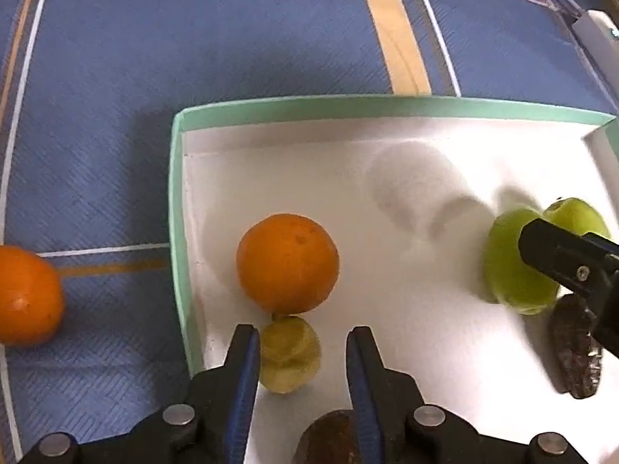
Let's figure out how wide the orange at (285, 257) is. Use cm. 3.3
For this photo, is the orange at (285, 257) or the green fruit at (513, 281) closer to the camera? orange
